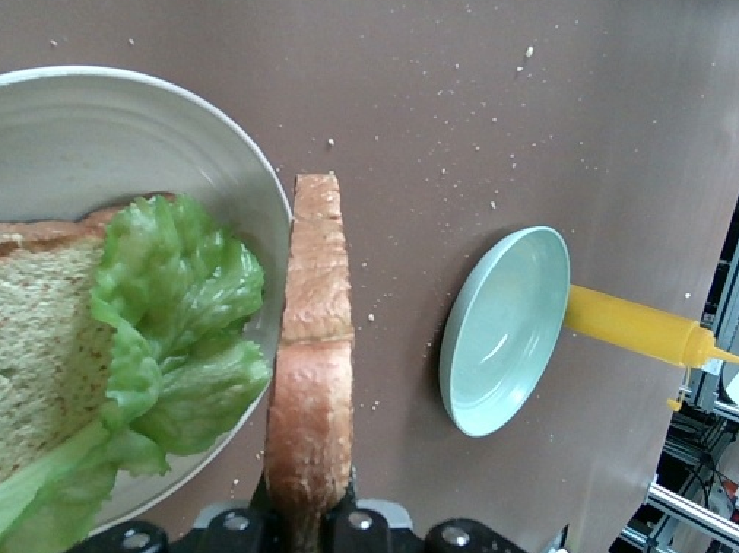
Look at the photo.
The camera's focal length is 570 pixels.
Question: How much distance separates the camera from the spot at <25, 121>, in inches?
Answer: 7.6 inches.

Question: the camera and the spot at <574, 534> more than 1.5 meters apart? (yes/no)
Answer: No.

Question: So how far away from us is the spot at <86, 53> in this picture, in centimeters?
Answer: 21.5 centimeters.

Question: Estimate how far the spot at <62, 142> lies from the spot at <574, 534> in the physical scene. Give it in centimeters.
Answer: 111.0 centimeters.

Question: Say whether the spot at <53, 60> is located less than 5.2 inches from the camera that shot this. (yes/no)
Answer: No.

